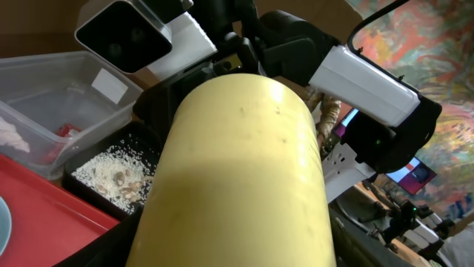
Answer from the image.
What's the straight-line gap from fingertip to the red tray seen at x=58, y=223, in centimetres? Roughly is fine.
I estimate 39 centimetres.
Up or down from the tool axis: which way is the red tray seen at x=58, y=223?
Move the gripper down.
